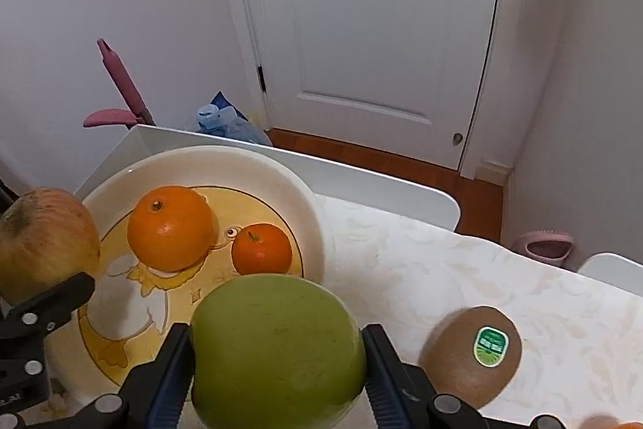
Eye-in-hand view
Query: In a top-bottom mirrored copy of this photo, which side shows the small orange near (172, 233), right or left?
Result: left
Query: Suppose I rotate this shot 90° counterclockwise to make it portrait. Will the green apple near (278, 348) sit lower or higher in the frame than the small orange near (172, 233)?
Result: higher
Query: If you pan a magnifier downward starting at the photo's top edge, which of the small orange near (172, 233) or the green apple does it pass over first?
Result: the small orange
